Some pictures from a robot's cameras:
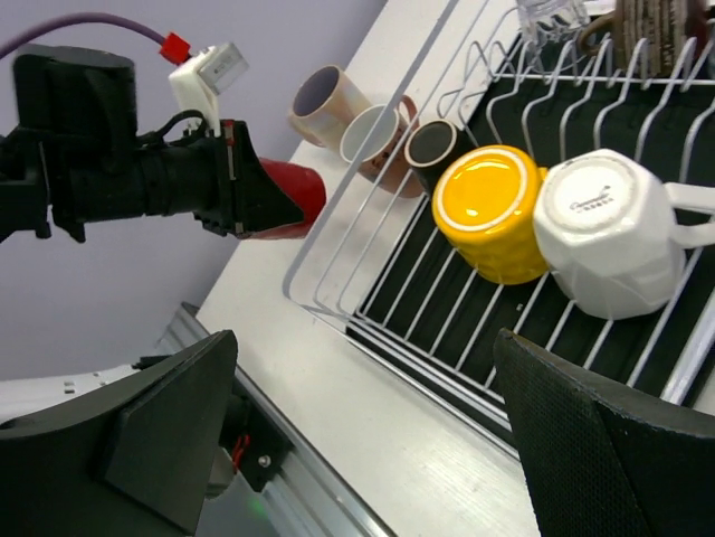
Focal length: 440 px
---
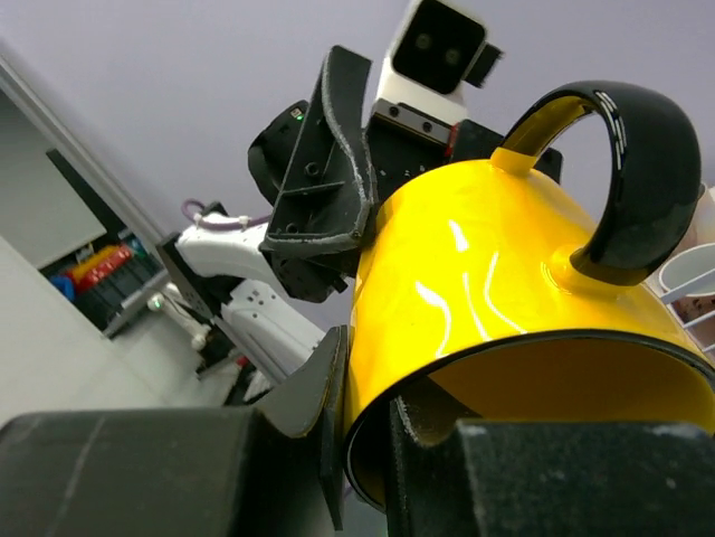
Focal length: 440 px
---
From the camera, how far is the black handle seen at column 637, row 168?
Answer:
3.0 in.
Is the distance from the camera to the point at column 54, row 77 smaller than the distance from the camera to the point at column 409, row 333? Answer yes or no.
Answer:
No.
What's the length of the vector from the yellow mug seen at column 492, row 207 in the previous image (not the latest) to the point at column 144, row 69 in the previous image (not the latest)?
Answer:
22.1 in.
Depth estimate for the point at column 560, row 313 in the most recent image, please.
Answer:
3.3 in.
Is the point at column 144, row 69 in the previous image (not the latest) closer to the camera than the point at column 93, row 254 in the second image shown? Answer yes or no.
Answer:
Yes.
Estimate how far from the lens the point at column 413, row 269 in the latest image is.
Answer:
4.2 in.
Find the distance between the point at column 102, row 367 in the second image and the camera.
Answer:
110.0 in.
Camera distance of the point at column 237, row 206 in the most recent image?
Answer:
30.1 in.
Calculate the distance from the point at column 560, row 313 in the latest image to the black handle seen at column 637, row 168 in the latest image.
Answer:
1.2 in.
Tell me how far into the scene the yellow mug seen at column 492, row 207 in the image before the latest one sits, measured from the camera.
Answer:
12.2 in.
